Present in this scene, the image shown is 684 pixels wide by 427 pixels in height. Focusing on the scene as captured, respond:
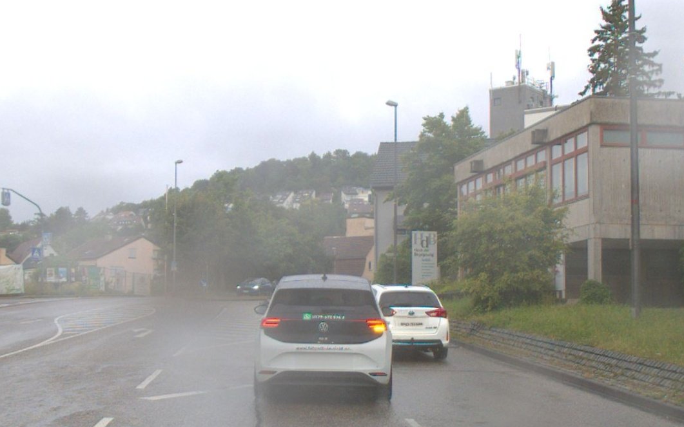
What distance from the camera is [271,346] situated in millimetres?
12359

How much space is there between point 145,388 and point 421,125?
45.5 m

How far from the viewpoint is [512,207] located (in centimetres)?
2842

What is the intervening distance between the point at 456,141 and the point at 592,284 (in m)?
19.9

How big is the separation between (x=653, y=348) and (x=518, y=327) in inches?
293

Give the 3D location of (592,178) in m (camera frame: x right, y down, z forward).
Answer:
(9.07, -1.20, 38.14)

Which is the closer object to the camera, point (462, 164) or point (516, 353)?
point (516, 353)

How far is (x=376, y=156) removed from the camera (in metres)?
75.3

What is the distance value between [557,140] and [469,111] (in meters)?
17.5

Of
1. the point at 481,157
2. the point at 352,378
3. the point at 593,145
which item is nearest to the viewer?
the point at 352,378

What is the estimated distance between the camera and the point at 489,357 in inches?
790

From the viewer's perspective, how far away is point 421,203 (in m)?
60.3

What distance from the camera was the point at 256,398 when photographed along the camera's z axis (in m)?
12.4

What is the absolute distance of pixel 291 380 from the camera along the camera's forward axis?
12.2m

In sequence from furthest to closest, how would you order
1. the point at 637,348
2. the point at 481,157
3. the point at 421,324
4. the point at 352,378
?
the point at 481,157, the point at 421,324, the point at 637,348, the point at 352,378

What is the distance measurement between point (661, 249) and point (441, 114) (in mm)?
18864

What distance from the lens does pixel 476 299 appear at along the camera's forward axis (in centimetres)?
2869

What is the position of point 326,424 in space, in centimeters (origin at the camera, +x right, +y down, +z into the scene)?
(-18, 238, 1220)

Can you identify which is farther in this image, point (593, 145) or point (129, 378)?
point (593, 145)

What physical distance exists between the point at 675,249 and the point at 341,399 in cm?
3292

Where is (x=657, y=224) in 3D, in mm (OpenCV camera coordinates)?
(11514, 388, 38405)

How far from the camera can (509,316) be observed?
24.6m

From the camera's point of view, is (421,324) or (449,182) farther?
(449,182)
